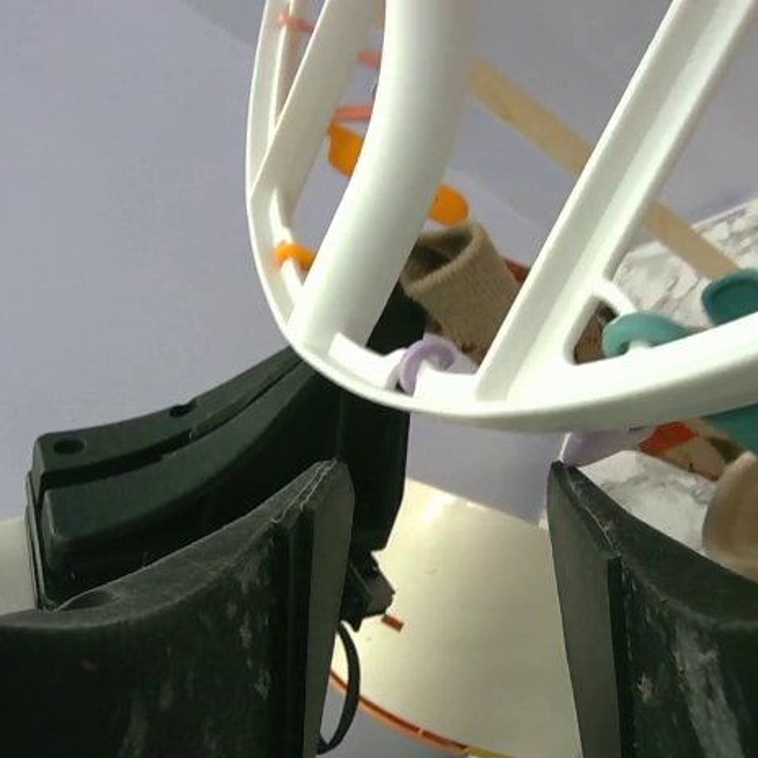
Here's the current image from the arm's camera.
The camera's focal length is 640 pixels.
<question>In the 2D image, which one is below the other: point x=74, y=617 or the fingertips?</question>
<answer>point x=74, y=617</answer>
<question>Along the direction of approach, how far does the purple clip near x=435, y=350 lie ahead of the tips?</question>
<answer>2.5cm</answer>
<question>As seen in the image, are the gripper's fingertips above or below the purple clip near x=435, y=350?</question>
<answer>below</answer>
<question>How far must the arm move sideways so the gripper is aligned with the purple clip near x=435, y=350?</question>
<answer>0.2cm left</answer>
